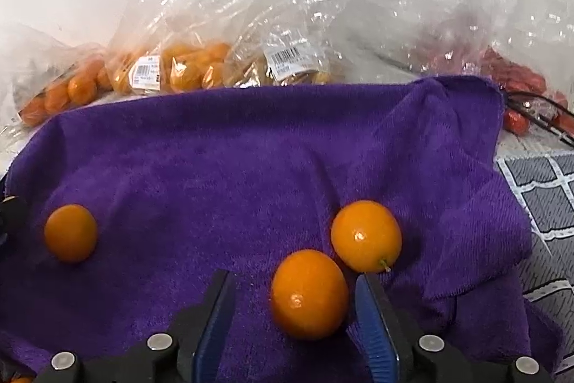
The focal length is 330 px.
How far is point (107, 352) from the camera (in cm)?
12.7
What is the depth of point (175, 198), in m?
0.200
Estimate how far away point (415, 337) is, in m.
0.077
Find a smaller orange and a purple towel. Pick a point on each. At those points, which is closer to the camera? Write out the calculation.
Smaller orange: pixel (365, 232), depth ≈ 13.6 cm
Purple towel: pixel (194, 184), depth ≈ 20.8 cm
Compare the depths: 13.6 < 20.8
Answer: smaller orange
